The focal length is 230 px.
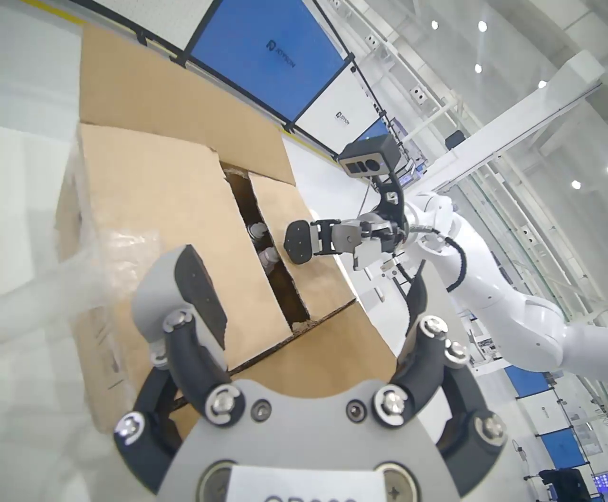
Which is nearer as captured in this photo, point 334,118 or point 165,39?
point 165,39

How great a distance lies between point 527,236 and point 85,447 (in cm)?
724.8

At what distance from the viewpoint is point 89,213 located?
15.6 cm

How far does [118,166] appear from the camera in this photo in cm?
18.2

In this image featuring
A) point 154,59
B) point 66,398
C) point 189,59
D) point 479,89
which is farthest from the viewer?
point 479,89

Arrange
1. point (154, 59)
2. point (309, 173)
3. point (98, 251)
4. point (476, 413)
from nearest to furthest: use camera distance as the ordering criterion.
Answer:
point (476, 413) < point (98, 251) < point (154, 59) < point (309, 173)

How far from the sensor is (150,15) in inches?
55.38

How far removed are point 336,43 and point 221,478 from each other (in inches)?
115.40

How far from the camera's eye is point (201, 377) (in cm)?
6.5

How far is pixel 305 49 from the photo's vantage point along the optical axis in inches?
80.94

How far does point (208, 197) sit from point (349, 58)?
2896 mm

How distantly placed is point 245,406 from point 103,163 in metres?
0.219

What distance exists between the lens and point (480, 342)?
12.743 ft

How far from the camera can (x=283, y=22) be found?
1.782m

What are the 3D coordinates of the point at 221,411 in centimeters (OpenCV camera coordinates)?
(-2.2, 4.1, 5.6)

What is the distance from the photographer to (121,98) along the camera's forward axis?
207 millimetres

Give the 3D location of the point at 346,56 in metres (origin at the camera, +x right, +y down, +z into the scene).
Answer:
(0.391, -2.023, 2.271)

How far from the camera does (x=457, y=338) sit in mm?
78

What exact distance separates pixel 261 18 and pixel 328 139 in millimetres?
1838

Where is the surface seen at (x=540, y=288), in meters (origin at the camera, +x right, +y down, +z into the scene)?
(5.453, 0.876, 4.972)

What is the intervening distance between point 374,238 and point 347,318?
0.120m

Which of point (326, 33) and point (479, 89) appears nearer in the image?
point (326, 33)

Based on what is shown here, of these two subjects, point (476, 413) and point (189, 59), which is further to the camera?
point (189, 59)
